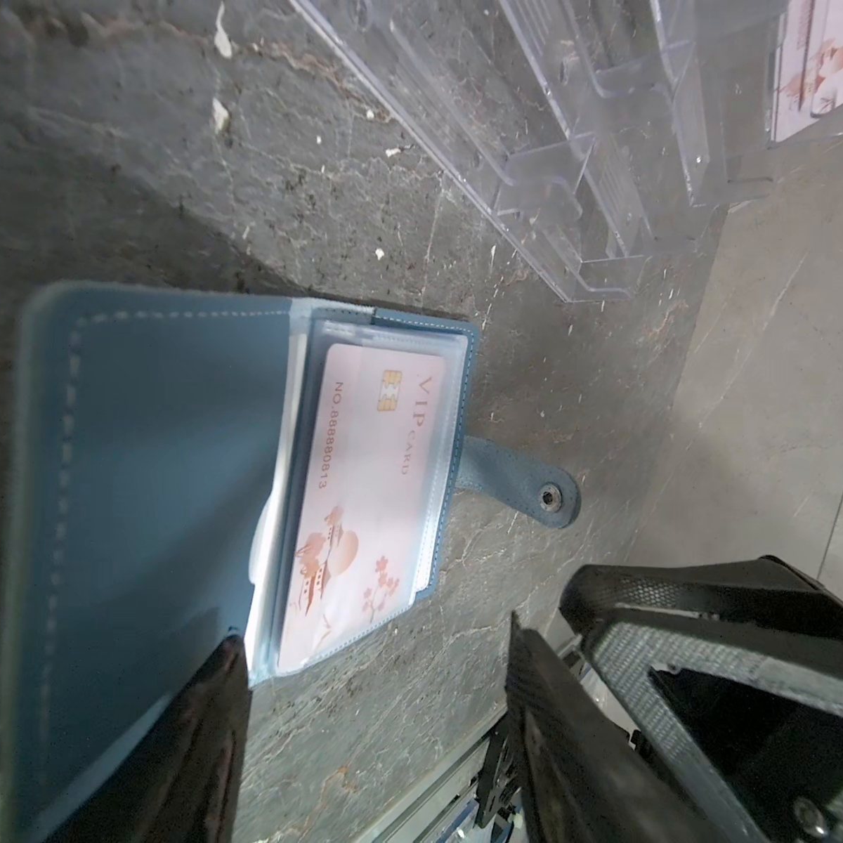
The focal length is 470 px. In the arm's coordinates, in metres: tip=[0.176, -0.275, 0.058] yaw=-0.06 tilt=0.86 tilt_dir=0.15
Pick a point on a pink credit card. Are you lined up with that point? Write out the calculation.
Pink credit card: pixel (362, 522)
Where the gripper would land if it went straight down: (260, 584)
Offset right in the image ≈ 0.038 m
Offset up in the image ≈ -0.001 m
Image right, in the arm's axes = (cos(yaw), sin(yaw)) = (cos(-0.06), sin(-0.06)) = (0.998, -0.060)
Image up, in the arm's axes = (-sin(yaw), cos(yaw)) = (0.060, 0.998)
Move = offset right × image right + offset up × image up = 0.038 × (0.998, -0.060) + (-0.001) × (0.060, 0.998) = (0.038, -0.003) m
Target = tip + move = (0.176, -0.275) + (0.038, -0.003) = (0.214, -0.278) m
Distance to move = √(0.038² + (-0.003)²) = 0.038 m
Lined up (within 0.02 m)? 0.038 ≥ 0.02, so no
